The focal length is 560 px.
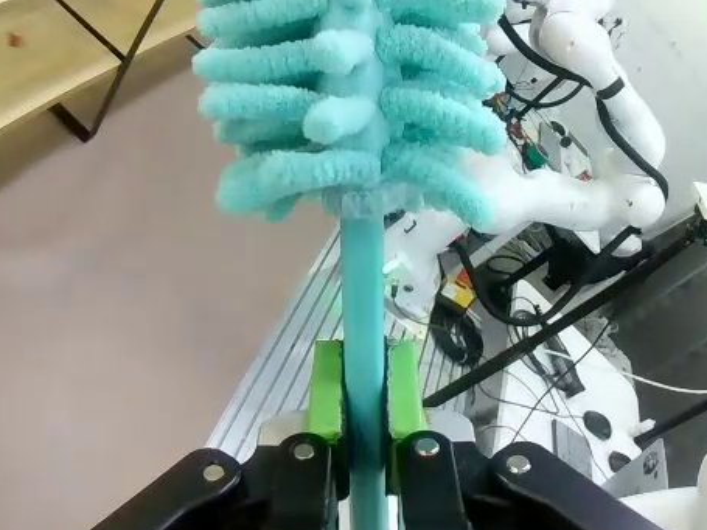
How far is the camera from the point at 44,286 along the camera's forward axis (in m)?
0.621

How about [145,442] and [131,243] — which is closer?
[145,442]

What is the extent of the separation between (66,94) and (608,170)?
1020 millimetres

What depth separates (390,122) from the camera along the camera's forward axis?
10.8cm

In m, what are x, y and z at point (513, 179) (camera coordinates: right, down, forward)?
(0.311, -0.166, 1.051)

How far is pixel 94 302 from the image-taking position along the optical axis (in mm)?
656

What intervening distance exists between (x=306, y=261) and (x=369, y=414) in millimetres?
818

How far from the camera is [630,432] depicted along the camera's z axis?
138.6cm

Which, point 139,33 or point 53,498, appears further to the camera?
point 139,33

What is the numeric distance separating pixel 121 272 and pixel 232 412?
235 millimetres

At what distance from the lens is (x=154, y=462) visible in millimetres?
594

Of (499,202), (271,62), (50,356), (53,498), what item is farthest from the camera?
(499,202)

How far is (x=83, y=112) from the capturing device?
2.516ft

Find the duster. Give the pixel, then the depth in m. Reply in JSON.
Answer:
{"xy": [341, 24], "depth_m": 0.100}

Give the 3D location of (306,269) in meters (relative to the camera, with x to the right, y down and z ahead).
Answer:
(-0.078, 0.008, 0.930)

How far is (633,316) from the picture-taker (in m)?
3.930

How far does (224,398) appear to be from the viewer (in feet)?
2.302

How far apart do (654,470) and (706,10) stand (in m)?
4.204
